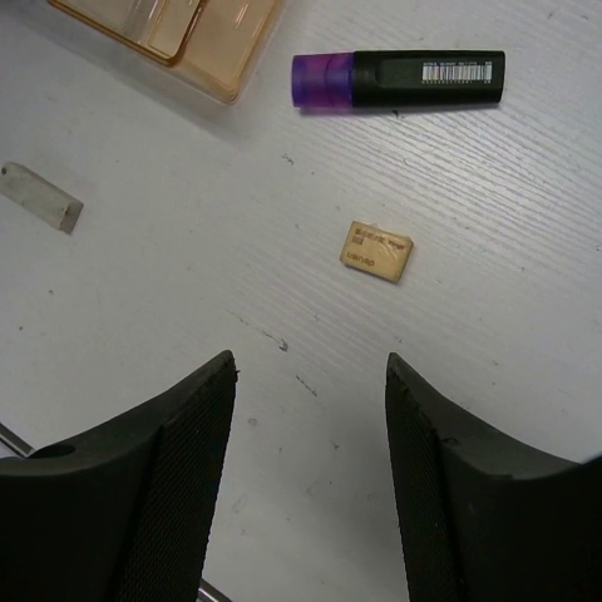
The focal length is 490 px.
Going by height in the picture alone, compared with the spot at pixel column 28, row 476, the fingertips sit higher.
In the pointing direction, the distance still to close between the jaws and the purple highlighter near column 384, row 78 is 16 cm.
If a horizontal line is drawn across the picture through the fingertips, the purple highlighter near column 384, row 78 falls above it.
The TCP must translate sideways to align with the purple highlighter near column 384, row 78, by 3 cm to the right.
